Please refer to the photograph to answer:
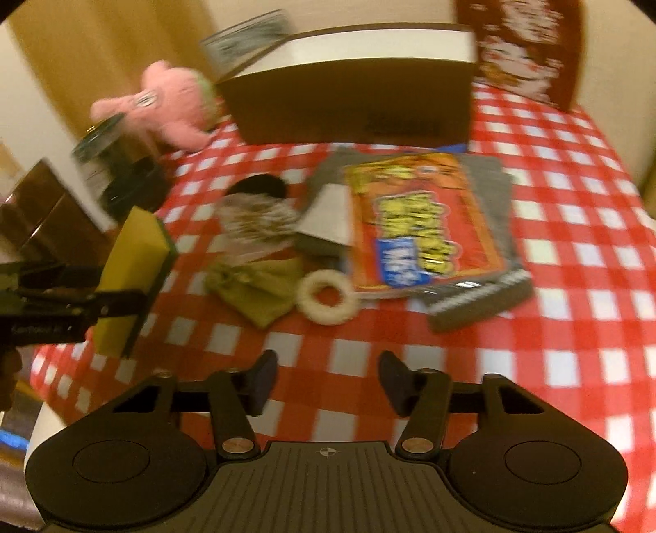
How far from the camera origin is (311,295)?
243mm

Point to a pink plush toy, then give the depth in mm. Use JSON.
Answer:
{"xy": [172, 103], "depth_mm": 404}

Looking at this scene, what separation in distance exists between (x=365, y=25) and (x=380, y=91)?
0.855ft

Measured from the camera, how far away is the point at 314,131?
14.65 inches

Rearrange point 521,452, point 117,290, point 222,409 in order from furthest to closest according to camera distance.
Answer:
point 117,290 → point 222,409 → point 521,452

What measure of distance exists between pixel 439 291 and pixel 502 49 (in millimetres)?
450

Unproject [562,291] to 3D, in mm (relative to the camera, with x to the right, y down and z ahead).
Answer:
(194, 7, 197)

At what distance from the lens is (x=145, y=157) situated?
0.362 metres

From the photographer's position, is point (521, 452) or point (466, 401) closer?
point (521, 452)

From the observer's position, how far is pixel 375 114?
1.040ft

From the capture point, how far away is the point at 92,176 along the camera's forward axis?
31.3cm

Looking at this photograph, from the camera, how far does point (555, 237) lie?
8.91 inches

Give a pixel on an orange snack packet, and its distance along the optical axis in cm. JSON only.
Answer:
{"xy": [427, 222], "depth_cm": 21.3}

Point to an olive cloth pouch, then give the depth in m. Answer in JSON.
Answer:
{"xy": [258, 287], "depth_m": 0.256}

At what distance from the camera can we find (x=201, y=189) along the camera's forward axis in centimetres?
39.9

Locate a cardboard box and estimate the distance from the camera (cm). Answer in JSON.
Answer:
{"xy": [353, 99], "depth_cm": 30.9}

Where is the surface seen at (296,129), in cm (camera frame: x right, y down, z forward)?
(-4.0, -21.0, 37.9)

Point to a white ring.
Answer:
(326,297)

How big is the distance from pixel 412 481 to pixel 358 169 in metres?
0.264

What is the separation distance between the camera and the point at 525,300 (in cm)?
19.0

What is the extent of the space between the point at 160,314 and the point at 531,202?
0.401 m

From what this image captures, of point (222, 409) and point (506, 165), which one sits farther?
point (506, 165)
